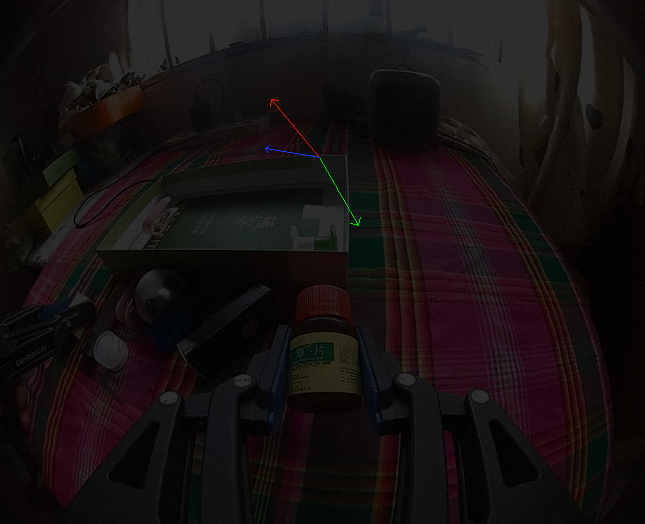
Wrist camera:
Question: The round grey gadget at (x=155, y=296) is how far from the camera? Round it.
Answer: Estimated at 15 cm.

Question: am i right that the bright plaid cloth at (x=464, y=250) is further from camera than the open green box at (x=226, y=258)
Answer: Yes.

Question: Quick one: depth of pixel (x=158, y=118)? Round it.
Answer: Around 49 cm.

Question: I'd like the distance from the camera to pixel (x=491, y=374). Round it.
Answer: It's 12 cm away.

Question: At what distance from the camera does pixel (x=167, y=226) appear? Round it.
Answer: It's roughly 24 cm from the lens.

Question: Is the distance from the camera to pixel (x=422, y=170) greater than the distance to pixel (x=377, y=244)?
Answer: Yes.

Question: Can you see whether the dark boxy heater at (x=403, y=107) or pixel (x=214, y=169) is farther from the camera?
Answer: Farther: the dark boxy heater at (x=403, y=107)

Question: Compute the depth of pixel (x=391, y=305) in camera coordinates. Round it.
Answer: It's roughly 16 cm from the lens.

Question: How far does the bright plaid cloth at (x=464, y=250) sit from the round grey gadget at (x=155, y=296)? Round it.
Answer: Looks like 25 cm.

